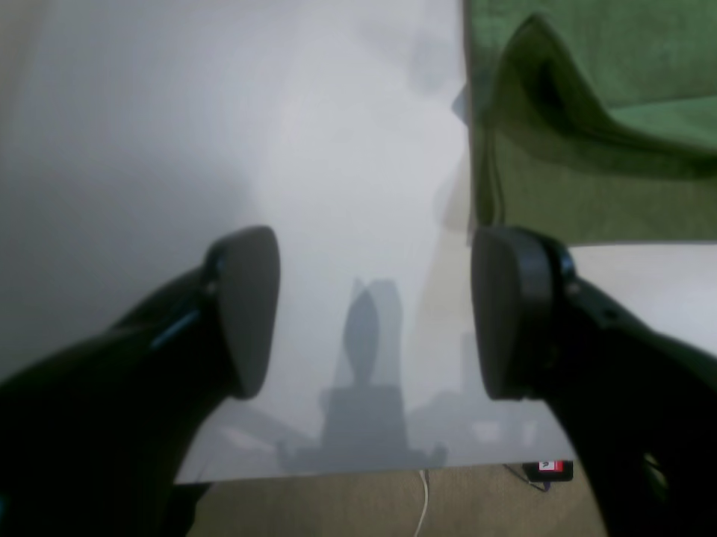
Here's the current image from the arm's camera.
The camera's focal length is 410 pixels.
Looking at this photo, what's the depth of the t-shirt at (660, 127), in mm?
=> 166 millimeters
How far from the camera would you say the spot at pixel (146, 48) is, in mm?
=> 179 millimeters
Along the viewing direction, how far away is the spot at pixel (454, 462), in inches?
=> 7.4 inches
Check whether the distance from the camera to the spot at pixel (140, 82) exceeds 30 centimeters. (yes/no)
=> no
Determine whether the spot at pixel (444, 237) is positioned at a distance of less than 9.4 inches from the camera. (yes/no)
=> yes
